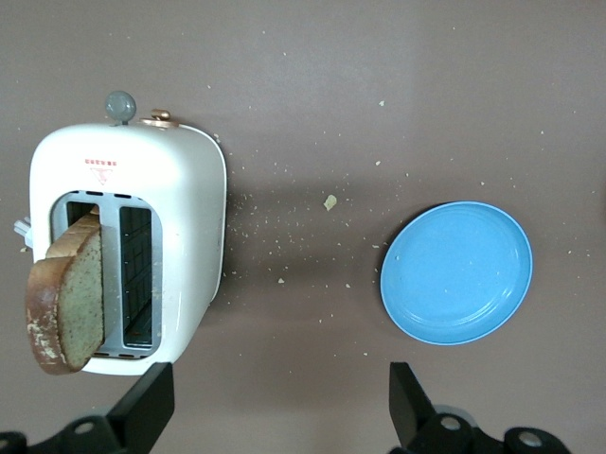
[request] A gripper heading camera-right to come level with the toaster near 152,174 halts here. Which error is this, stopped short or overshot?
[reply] overshot
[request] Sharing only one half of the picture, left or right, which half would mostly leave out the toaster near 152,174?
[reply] right
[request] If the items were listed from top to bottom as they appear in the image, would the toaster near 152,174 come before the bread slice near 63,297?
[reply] yes
